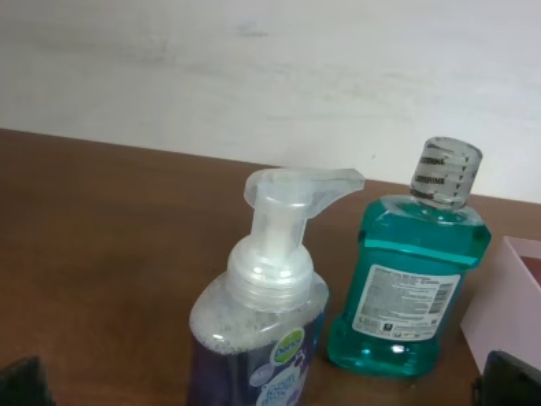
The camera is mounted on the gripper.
### Which side of the teal mouthwash bottle located at (423, 235), right or left from the camera's view, can a gripper come in from sideways with no risk of bumping the soap bottle located at (259, 307)?
right

### If the gripper must avoid moving toward the teal mouthwash bottle located at (423, 235), should it shift left or right in the camera image?
left

